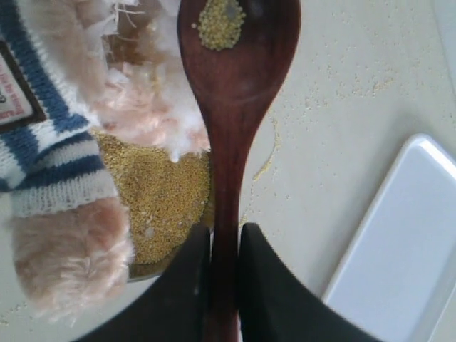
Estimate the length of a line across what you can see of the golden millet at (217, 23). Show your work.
True size ≈ 1.2 cm
Endpoints: (198, 19), (240, 28)
Apparent size = √((240 - 198)² + (28 - 19)²) = 43 px
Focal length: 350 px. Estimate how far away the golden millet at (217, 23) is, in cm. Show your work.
Distance = focal length × true size / apparent size = 350 × 1.2 / 43 = 9.8 cm
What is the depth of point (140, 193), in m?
0.275
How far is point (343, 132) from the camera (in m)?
0.390
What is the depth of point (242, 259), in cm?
10.4
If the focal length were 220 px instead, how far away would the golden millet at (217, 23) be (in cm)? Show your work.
Distance = focal length × true size / apparent size = 220 × 1.2 / 43 = 6.1 cm
